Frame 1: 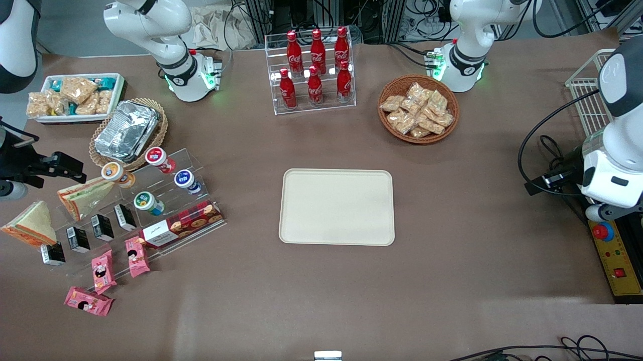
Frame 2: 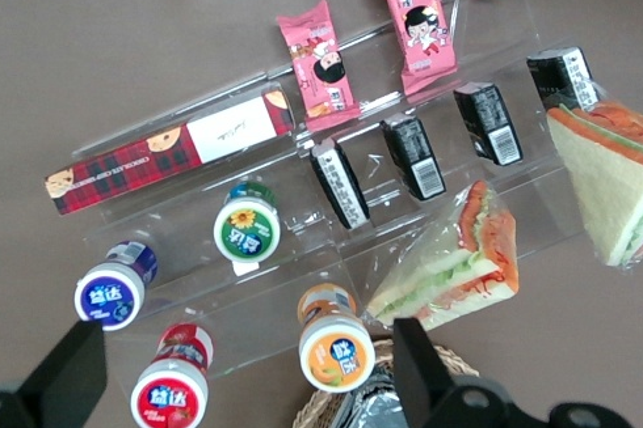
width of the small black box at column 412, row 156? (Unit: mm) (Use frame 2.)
Probably around 34 mm.
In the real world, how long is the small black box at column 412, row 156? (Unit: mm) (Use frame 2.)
I'd say 78 mm.
